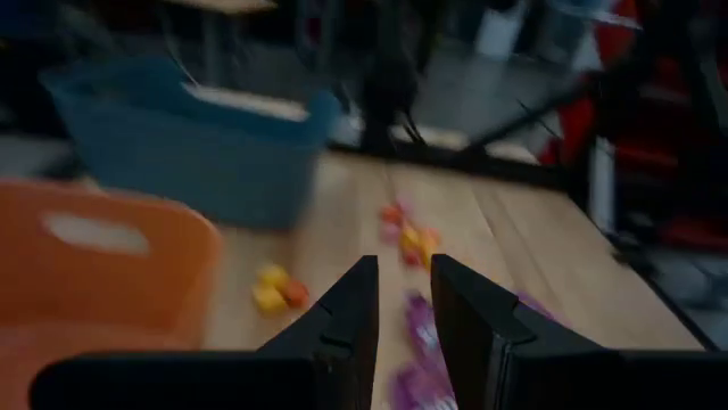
### Pixel 354,67: less than 4.3 meters from camera?
Yes.

### Between pixel 354,67 and pixel 233,84, what's the distance (m)? A rough figure will do.
It comes to 0.95 meters.

### Answer this for the image: pixel 291,48 closer to the camera than pixel 443,232?
No.

### In this picture, how far from the camera is pixel 340,130 (m)? A rough figure will do.
Estimated at 0.63 meters.

### For this image, determine the depth of pixel 704,55. Answer in m. A rough figure will do.
About 0.51 meters from the camera.

### Say whether pixel 233,84 sits closer to the lens than pixel 594,238 does.
No.

